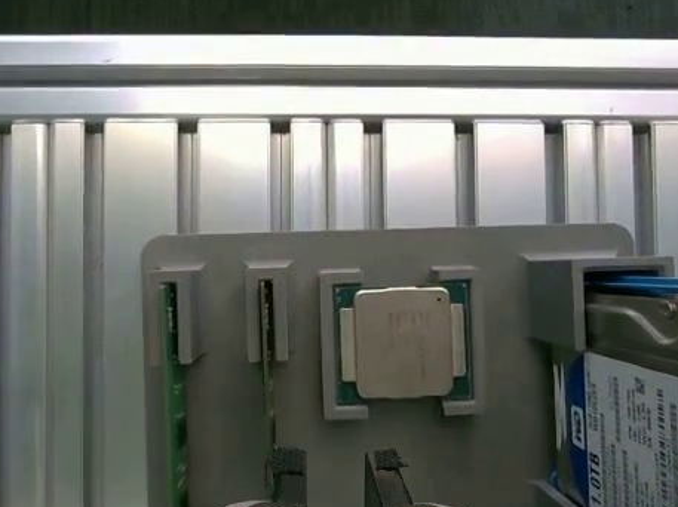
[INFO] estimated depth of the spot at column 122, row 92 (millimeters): 245
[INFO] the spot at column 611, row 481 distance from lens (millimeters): 201
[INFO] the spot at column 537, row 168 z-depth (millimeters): 259
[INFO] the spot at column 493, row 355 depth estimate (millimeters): 247
